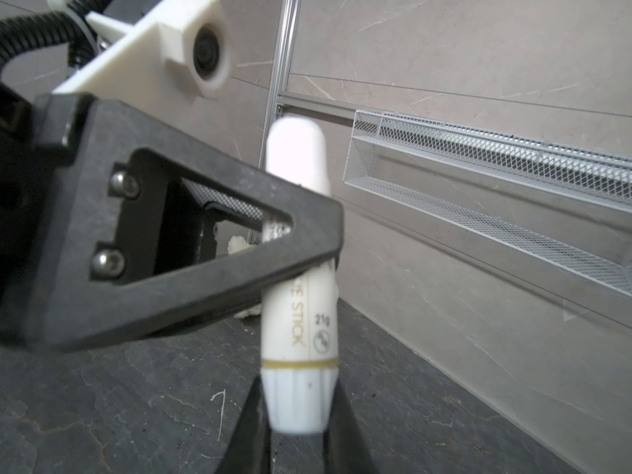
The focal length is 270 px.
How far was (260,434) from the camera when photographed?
0.213 ft

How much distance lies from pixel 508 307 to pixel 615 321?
0.127m

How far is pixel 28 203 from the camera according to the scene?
0.064m

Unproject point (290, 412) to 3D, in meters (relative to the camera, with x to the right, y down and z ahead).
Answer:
(-0.007, 0.045, 0.072)

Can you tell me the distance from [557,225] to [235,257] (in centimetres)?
56.0

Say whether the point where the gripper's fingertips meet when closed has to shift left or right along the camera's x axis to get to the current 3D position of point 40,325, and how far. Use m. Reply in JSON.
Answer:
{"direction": "left", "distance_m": 0.057}

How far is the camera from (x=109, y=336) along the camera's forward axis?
0.063 meters

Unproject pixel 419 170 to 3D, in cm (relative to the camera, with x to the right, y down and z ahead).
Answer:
(21.5, -13.1, 57.3)

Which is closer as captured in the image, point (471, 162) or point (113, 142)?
point (113, 142)

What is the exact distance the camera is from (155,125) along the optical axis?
2.97 inches

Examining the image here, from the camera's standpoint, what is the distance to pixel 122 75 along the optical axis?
99 millimetres

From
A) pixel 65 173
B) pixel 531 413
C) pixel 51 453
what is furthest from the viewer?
pixel 531 413

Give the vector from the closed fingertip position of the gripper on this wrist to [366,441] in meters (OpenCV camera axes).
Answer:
(0.080, 0.230, 0.300)

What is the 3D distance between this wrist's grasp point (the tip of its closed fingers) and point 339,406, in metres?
0.023

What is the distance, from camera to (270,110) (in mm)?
776

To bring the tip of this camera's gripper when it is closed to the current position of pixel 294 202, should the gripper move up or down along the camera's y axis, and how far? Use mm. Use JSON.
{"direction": "up", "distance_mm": 60}

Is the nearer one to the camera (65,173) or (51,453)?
(65,173)

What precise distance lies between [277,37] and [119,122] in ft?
2.642

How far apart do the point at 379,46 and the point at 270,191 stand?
65.3cm

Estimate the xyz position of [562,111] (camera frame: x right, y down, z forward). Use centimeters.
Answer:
(37.6, -17.9, 43.2)

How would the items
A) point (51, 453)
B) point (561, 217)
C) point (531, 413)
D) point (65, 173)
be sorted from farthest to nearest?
point (531, 413), point (561, 217), point (51, 453), point (65, 173)

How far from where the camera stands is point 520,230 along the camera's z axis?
1.514ft

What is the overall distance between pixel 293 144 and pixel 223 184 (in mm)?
29

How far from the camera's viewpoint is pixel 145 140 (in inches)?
2.91

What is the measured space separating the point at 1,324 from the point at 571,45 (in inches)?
25.26

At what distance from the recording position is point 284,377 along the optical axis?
74 mm

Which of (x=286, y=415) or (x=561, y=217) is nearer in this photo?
(x=286, y=415)
